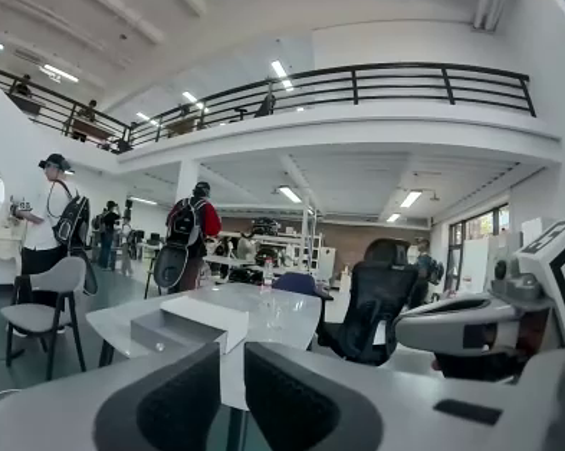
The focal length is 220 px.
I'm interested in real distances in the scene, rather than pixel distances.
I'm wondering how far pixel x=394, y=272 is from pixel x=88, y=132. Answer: It's about 595 centimetres.
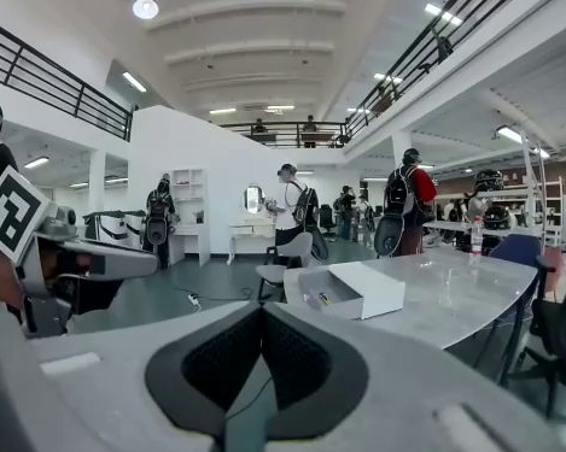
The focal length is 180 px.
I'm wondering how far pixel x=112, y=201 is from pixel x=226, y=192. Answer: It's about 358 centimetres.
